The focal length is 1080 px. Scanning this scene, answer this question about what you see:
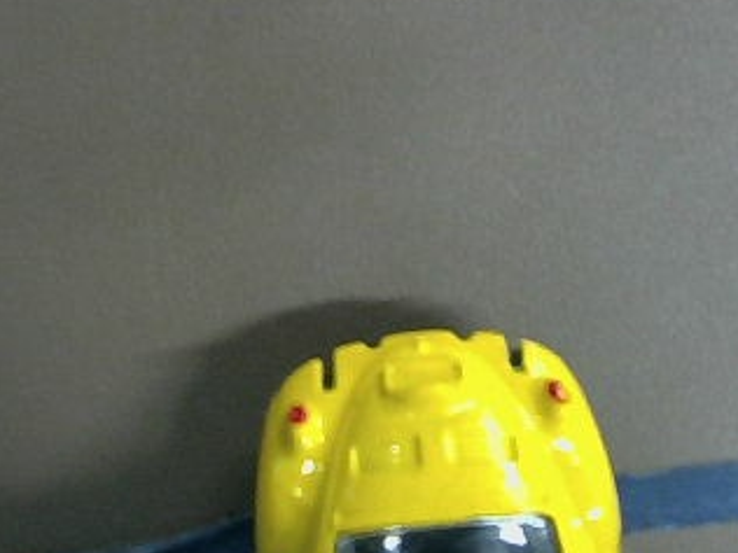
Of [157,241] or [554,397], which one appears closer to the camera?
[554,397]

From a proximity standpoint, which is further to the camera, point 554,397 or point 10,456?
point 10,456

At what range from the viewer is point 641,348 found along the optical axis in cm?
16.3

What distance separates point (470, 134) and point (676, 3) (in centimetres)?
3.4

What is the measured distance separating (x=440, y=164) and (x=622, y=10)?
1.33 inches

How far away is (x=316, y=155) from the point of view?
0.504ft

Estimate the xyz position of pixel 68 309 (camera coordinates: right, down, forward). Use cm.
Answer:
(-4.3, 0.5, 15.7)

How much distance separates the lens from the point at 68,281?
6.13 inches

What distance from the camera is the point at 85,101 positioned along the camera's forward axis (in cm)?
15.0

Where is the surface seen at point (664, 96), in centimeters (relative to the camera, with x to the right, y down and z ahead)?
(4.3, -2.6, 15.5)

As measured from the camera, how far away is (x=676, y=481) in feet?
0.55

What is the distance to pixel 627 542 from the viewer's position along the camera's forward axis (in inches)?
6.68

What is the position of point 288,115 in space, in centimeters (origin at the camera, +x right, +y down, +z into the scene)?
(-1.1, -2.3, 15.2)

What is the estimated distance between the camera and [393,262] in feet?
0.52

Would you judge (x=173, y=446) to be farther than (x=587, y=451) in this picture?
Yes

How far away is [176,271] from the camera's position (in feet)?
0.51

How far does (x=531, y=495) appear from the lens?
125 mm

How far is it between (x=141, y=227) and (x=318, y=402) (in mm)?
40

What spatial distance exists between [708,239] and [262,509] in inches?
3.01

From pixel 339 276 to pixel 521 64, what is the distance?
4.0 centimetres

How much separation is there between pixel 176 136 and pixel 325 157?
0.02 meters
